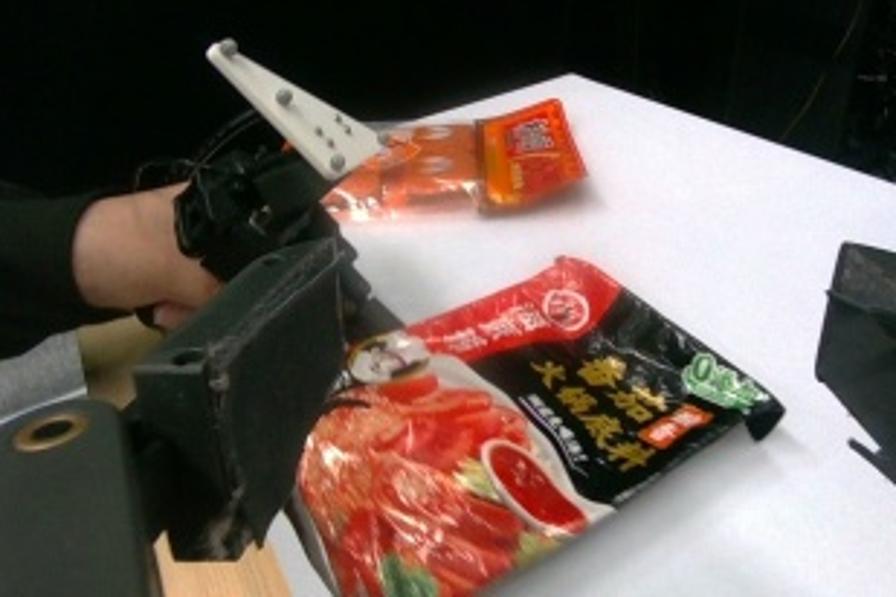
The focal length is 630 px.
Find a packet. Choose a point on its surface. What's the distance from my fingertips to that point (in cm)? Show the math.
Where the fingertips would meet: at (567, 285), depth ≈ 11.2 cm
Packet: at (526, 407), depth ≈ 29.1 cm
Ahead = object depth − fingertip depth = 29.1 − 11.2 = 17.9 cm
Right of the fingertips ≈ -0.5 cm
Down from the fingertips ≈ 6.7 cm
Distance = √(ahead² + right² + down²) = √(17.9² + (-0.5)² + 6.7²) = 19.1 cm
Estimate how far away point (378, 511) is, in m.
0.24
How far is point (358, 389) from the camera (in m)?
0.29
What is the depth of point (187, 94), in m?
1.01
